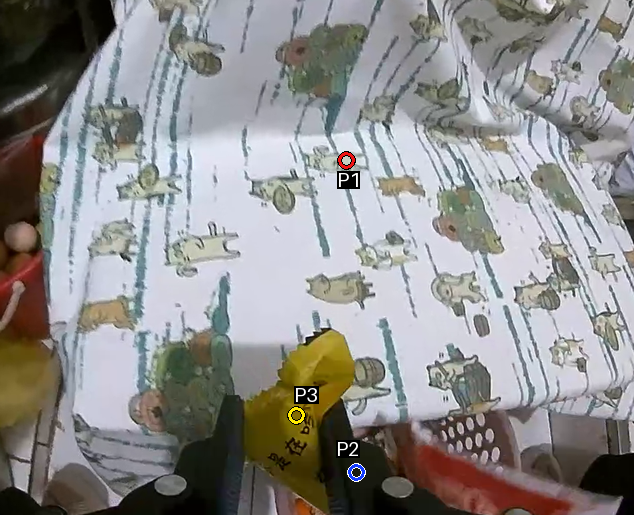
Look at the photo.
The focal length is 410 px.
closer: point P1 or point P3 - point P3
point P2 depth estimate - 8 cm
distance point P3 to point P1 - 29 cm
